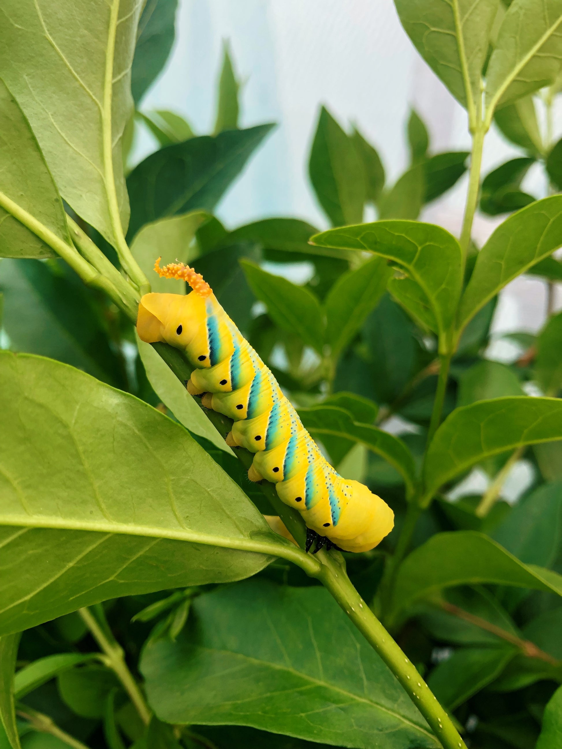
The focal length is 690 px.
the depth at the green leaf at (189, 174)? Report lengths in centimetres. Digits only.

28.0

